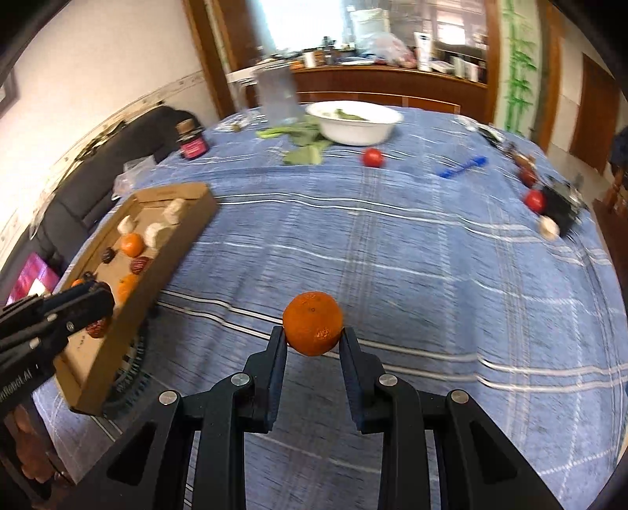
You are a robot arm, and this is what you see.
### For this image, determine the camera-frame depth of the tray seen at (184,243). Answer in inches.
About 9.6 in

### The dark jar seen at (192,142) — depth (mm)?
About 415 mm

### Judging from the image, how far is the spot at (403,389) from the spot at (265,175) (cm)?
About 31.5 cm

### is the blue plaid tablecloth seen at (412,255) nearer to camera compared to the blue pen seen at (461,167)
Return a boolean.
True

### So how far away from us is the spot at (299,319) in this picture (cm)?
About 11.2 cm

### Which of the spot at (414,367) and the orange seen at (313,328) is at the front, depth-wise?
The orange seen at (313,328)

